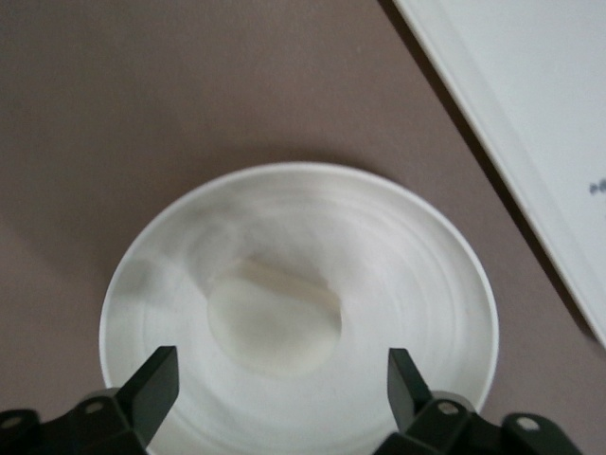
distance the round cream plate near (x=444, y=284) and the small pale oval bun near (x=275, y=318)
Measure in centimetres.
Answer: approx. 9.0 cm
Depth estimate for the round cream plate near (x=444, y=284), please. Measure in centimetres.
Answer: approx. 19.0 cm
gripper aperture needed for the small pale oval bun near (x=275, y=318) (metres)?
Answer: approx. 0.074 m
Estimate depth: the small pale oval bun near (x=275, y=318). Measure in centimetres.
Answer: approx. 19.5 cm
